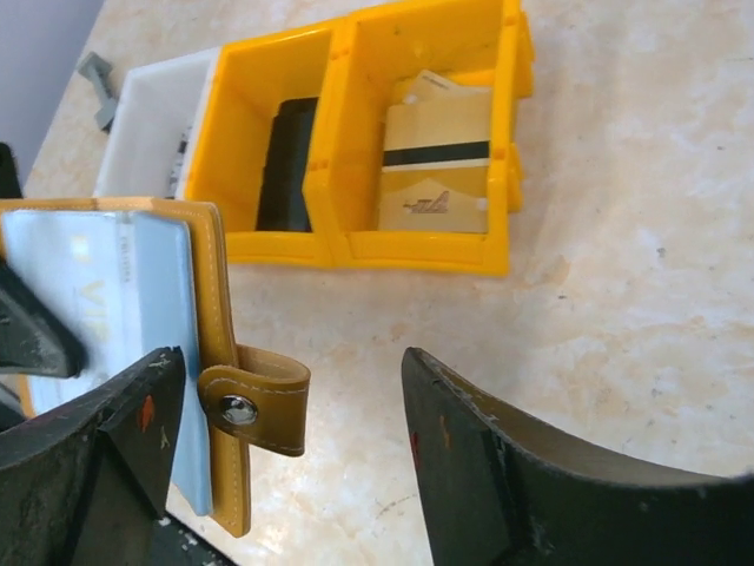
Q1. Should the hand be moved left or right to match up with the bright orange plastic two-compartment bin located at (333, 242)?
A1. Right

Q2. Tell me if the pale blue-grey credit cards located at (97, 294) is further right than the fingers.
A2. No

Q3. Do I correct left or right to get aligned with the white tray located at (151, 129)?
A3. Left

